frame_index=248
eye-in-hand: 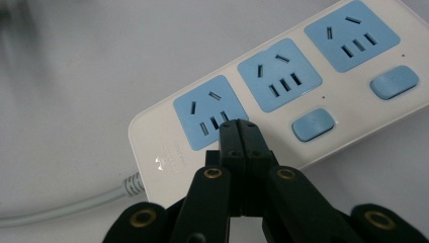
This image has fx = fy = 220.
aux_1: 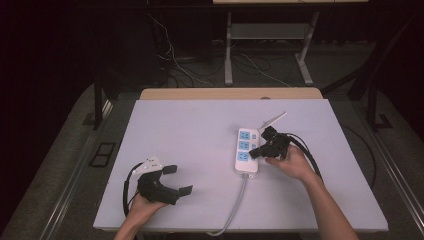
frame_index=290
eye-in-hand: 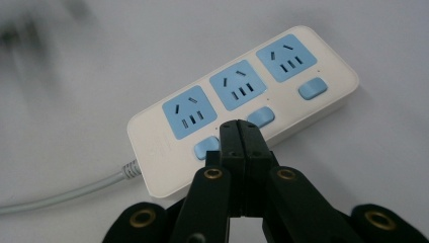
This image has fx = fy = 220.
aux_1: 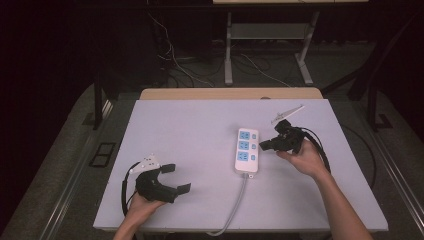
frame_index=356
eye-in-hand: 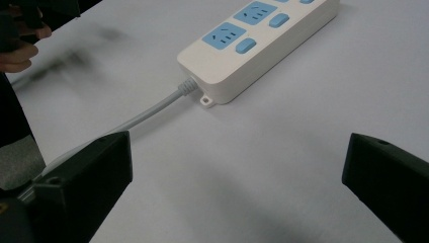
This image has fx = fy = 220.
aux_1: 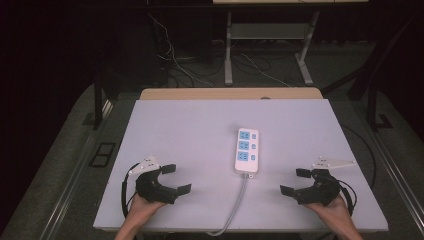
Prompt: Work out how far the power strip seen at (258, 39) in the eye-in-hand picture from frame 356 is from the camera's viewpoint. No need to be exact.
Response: As far as I can tell, the power strip seen at (258, 39) in the eye-in-hand picture from frame 356 is 8 inches from the camera.

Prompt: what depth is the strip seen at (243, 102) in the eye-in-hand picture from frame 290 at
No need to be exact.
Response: The camera is separated from the strip seen at (243, 102) in the eye-in-hand picture from frame 290 by 6 inches.

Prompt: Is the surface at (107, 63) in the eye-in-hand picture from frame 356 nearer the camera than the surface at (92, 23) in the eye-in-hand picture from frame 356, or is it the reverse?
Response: Of the surface at (107, 63) in the eye-in-hand picture from frame 356 and the surface at (92, 23) in the eye-in-hand picture from frame 356, the camera is closer to the surface at (107, 63) in the eye-in-hand picture from frame 356.

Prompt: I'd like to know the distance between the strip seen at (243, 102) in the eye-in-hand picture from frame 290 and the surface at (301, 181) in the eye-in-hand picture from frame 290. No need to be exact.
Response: A straight line from the strip seen at (243, 102) in the eye-in-hand picture from frame 290 to the surface at (301, 181) in the eye-in-hand picture from frame 290 would be 4 inches long.

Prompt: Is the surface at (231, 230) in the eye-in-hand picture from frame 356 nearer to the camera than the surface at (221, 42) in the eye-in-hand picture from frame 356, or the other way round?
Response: Looking at the surface at (221, 42) in the eye-in-hand picture from frame 356 and the surface at (231, 230) in the eye-in-hand picture from frame 356, the camera sits closer to the surface at (231, 230) in the eye-in-hand picture from frame 356.

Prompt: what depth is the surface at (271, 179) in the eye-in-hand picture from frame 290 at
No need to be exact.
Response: Along the camera's viewing axis, the surface at (271, 179) in the eye-in-hand picture from frame 290 is 3 inches out.

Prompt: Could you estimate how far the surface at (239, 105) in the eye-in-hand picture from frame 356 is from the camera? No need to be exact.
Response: The range from the camera to the surface at (239, 105) in the eye-in-hand picture from frame 356 is 8 inches.

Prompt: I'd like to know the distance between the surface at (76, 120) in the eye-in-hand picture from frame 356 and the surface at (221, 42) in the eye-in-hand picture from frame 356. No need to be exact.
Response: The real-world distance between the surface at (76, 120) in the eye-in-hand picture from frame 356 and the surface at (221, 42) in the eye-in-hand picture from frame 356 is approximately 8 inches.

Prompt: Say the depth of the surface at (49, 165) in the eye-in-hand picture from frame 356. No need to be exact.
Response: The photo places the surface at (49, 165) in the eye-in-hand picture from frame 356 at a depth of 9 inches.

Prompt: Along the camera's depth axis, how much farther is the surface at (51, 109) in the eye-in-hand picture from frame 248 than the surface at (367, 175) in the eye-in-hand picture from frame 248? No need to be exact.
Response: The surface at (51, 109) in the eye-in-hand picture from frame 248 is farther from the camera than the surface at (367, 175) in the eye-in-hand picture from frame 248 by 3 inches.

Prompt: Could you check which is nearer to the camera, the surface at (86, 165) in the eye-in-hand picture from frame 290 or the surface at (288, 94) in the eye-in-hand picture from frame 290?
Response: Depth-wise, of the surface at (86, 165) in the eye-in-hand picture from frame 290 and the surface at (288, 94) in the eye-in-hand picture from frame 290, the nearer is the surface at (288, 94) in the eye-in-hand picture from frame 290.

